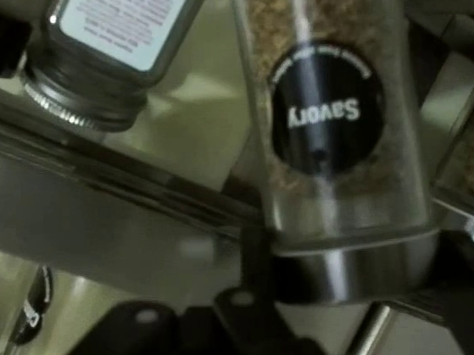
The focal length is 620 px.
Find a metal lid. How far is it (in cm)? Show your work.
Location: (344, 280)
Opposite edges: (354, 245), (360, 301)
Size in pixels = √((360 − 354)² + (301 − 245)²) = 56 px
Physical size ≈ 1.3 cm
Distance from the camera = focal length × physical size ÷ size in pixels = 620 × 1.3 ÷ 56 = 14.4 cm
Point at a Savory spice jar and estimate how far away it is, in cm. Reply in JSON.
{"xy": [326, 106], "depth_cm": 14.5}
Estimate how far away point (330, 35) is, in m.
0.144
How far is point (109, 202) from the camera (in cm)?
16.6
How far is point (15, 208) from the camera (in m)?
0.159
